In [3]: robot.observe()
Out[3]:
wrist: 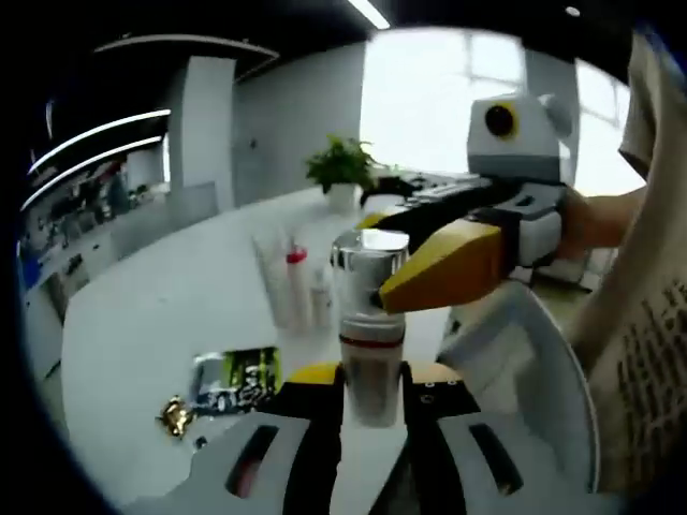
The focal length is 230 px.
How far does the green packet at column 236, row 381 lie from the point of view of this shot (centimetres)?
25.8

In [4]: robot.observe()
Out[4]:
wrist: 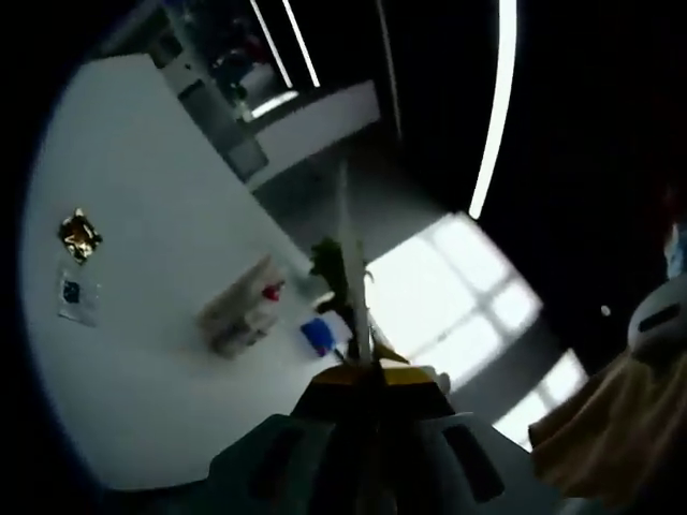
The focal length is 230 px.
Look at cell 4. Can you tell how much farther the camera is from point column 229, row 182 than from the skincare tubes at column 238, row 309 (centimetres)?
51.8

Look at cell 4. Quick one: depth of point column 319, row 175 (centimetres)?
318.6

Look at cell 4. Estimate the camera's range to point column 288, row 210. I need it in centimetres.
303.5

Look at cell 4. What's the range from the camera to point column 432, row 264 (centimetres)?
256.4

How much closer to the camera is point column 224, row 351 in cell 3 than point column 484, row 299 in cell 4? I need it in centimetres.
201.5

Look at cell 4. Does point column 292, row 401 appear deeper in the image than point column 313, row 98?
No

